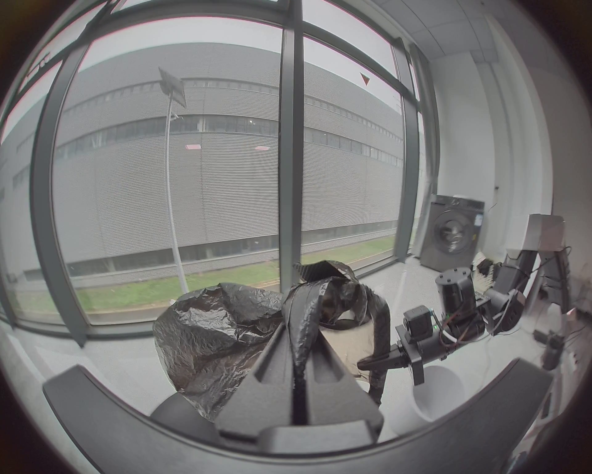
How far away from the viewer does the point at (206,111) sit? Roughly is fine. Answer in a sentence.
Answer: The depth is 57 cm.
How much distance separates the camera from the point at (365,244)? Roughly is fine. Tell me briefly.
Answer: Roughly 136 cm.
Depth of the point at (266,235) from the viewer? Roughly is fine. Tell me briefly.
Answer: Roughly 89 cm from the viewpoint.
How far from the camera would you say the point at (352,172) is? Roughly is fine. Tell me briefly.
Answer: Looks like 108 cm.
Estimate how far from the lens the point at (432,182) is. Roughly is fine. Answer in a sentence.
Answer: The point at (432,182) sits about 146 cm away.
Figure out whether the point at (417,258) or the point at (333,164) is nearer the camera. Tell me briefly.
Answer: The point at (333,164).
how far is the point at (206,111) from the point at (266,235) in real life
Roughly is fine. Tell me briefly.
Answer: About 71 cm.
